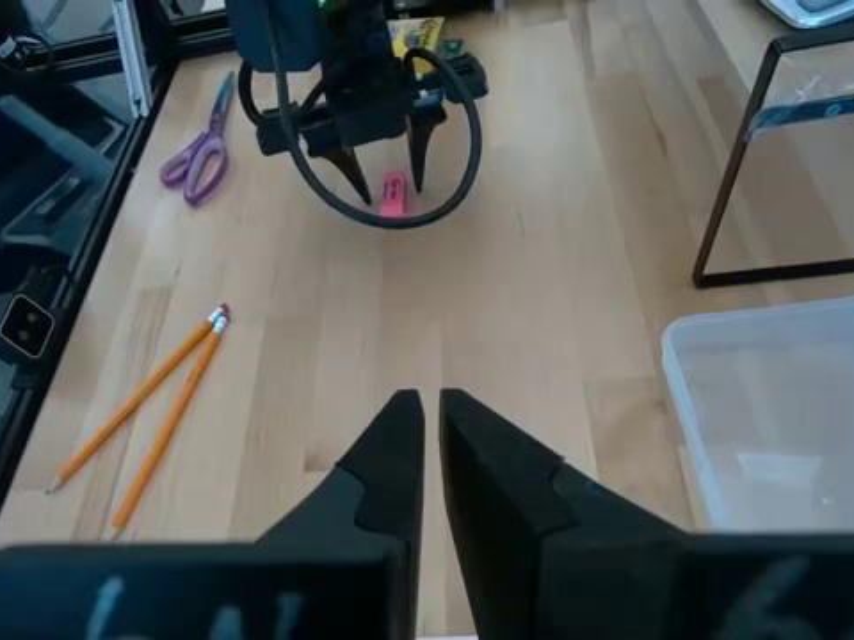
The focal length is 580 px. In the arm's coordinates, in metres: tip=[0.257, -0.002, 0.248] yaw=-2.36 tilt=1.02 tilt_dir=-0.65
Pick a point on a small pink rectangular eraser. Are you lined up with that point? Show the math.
Small pink rectangular eraser: pixel (395, 176)
Spot straight below the gripper: (504, 632)
Error right in the image ≈ -0.049 m
Error up in the image ≈ 0.366 m
Image right, in the arm's axes = (cos(yaw), sin(yaw)) = (cos(-2.36), sin(-2.36)) = (-0.710, -0.704)
Image up, in the arm's axes = (-sin(yaw), cos(yaw)) = (0.704, -0.710)
Move = error right × image right + error up × image up = -0.049 × (-0.710, -0.704) + 0.366 × (0.704, -0.710) = (0.292, -0.225) m
Target = tip + move = (0.257, -0.002) + (0.292, -0.225) = (0.549, -0.227) m
Length of the move = √(0.292² + (-0.225)²) = 0.369 m
Lined up (within 0.02 m)? 0.369 ≥ 0.02, so no
